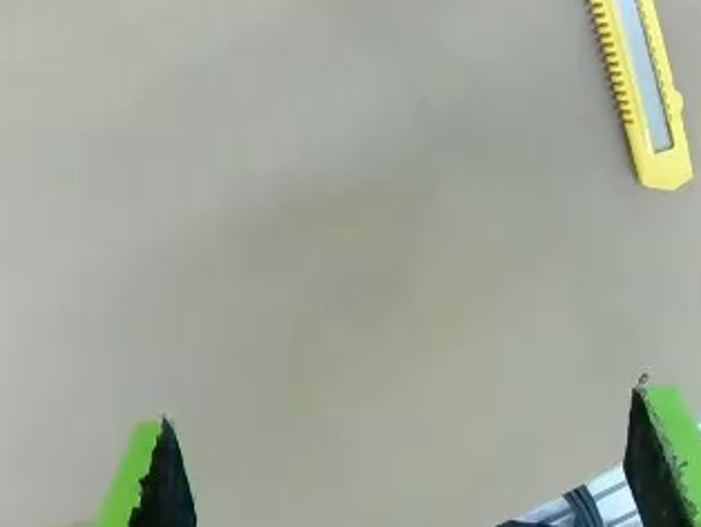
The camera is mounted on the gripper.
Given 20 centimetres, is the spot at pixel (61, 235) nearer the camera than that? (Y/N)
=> N
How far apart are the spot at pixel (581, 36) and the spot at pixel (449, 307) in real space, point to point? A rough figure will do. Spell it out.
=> twelve centimetres
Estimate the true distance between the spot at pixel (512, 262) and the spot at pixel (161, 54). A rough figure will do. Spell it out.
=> sixteen centimetres
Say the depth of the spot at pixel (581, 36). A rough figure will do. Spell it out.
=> thirty centimetres
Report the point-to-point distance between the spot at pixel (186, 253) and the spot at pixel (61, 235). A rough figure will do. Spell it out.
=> six centimetres
